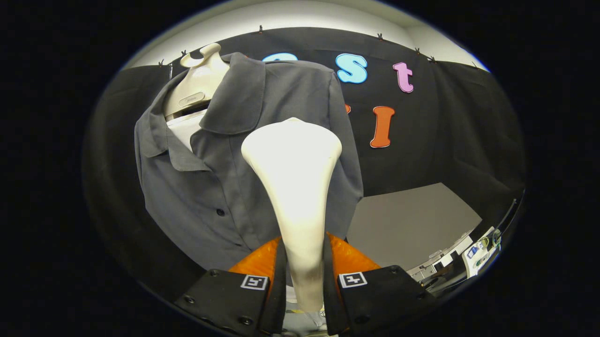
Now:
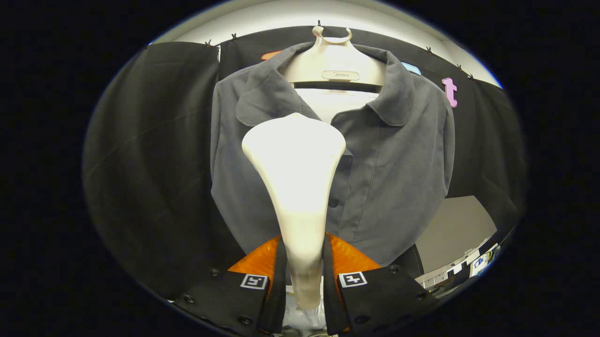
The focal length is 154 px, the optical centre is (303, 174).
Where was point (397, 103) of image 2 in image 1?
[230, 110]
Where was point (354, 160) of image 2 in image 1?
[217, 174]
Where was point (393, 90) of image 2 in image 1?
[219, 99]
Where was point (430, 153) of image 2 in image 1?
hidden
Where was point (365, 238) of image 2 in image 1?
hidden
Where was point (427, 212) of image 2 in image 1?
[338, 217]
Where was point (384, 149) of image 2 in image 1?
[240, 158]
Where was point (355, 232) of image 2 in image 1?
[256, 239]
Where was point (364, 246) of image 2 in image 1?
hidden
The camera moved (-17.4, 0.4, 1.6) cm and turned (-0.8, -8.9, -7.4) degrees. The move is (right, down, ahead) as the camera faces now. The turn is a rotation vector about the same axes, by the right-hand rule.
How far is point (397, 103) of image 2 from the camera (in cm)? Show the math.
Same point in image 1: (230, 110)
Lens distortion: too large to triangulate
Depth by eye ≈ 15.6 cm
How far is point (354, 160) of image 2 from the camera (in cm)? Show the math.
Same point in image 1: (217, 174)
Lens distortion: too large to triangulate
Depth by eye ≈ 21.7 cm
